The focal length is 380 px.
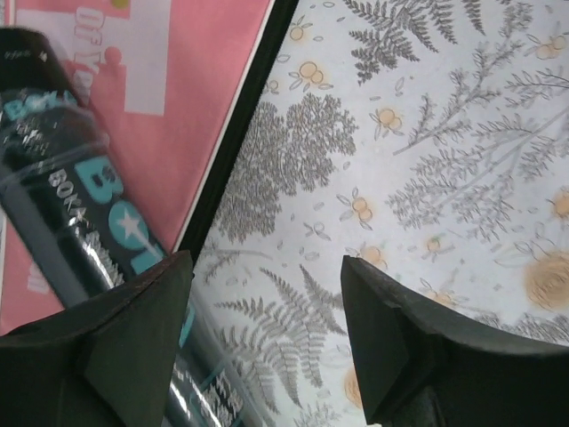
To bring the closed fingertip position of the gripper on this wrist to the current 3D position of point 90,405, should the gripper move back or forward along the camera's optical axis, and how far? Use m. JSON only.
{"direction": "back", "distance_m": 0.080}

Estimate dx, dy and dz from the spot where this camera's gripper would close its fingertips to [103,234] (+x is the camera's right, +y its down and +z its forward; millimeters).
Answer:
(-88, -9, 49)

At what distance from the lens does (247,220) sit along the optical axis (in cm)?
26.6

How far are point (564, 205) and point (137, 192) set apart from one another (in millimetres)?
286

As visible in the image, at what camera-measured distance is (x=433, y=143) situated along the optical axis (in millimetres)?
257

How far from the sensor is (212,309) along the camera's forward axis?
0.275 m

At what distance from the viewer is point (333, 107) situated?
10.02 inches

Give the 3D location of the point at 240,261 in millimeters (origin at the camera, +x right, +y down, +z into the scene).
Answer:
(-31, 34, 270)

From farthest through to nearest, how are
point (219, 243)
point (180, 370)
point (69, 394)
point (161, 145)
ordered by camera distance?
point (219, 243) > point (161, 145) > point (180, 370) > point (69, 394)

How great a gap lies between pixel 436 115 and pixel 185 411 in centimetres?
24.0

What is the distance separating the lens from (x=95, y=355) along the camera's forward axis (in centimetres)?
7.0

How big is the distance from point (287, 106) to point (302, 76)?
22 millimetres

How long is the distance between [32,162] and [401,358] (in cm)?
19.2

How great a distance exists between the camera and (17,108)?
7.20 inches

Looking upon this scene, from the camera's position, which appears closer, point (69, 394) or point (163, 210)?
point (69, 394)

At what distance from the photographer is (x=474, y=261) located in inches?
10.52

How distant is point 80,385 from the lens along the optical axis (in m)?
0.065

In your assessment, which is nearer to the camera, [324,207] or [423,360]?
[423,360]

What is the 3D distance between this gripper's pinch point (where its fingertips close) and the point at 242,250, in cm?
12.2

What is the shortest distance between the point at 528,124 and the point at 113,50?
10.65 inches

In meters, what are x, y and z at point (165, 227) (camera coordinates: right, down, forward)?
(-0.081, 0.009, 0.256)

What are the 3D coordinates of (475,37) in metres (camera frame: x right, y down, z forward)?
(0.121, -0.112, 0.247)

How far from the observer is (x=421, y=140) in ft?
0.842

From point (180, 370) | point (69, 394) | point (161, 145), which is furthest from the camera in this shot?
point (161, 145)

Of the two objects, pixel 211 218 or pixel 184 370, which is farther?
pixel 211 218

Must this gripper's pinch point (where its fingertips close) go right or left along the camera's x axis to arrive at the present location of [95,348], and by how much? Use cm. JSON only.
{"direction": "left", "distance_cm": 2.8}

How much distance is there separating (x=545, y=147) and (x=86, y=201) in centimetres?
28.4
